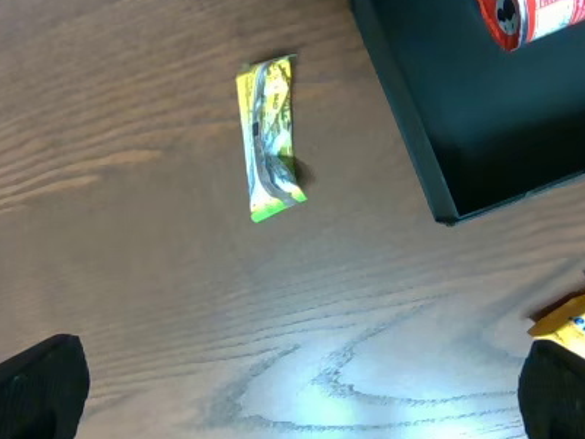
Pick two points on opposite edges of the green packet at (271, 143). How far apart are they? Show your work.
Physical size: about 11.3 cm
Edge pixels: (264, 64), (277, 212)
Size in the image = sqrt((277 - 264)^2 + (212 - 64)^2) = 149 px
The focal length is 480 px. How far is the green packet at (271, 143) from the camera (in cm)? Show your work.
Distance from the camera = focal length * physical size / size in the image = 480 * 11.3 / 149 = 36.4 cm
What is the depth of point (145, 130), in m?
0.400
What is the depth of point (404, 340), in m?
0.357
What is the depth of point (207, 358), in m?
0.383
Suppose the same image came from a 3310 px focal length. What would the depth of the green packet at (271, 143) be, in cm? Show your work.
Distance from the camera = focal length * physical size / size in the image = 3310 * 11.3 / 149 = 251.0 cm
